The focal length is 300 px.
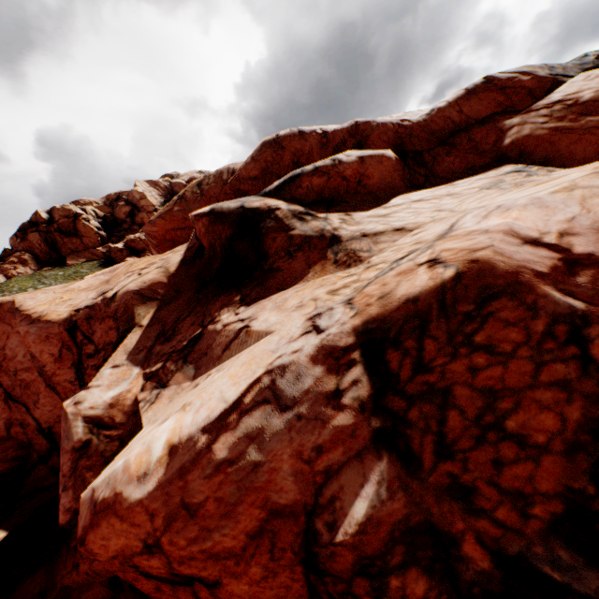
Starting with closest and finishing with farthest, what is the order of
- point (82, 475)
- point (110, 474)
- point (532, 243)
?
point (532, 243) < point (110, 474) < point (82, 475)

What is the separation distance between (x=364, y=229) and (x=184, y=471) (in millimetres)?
9212

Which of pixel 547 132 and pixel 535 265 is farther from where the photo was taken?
pixel 547 132

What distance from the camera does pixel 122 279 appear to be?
16.3 metres

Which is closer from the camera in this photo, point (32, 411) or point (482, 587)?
point (482, 587)

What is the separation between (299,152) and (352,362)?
1566 cm

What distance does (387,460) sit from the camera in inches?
188

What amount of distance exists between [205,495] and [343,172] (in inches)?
558

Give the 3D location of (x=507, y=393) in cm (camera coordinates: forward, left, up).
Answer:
(432, -300, -136)

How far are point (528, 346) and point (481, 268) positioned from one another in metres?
1.48

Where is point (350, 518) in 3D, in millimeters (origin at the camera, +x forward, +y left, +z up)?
(4488, -764, -3289)

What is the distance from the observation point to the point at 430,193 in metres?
13.2

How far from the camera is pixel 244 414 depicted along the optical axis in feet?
18.5

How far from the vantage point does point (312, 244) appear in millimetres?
11625

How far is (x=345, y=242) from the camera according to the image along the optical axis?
1086cm

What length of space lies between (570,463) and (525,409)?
0.73 metres

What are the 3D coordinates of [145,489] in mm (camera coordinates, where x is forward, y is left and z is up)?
(5109, 2627, -3233)

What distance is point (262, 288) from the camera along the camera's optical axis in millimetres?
11680

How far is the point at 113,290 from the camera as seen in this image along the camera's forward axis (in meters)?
15.2

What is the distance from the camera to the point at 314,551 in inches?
180

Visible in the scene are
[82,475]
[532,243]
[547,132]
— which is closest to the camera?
[532,243]

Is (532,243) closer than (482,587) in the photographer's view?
No

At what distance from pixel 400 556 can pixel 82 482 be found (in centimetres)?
938
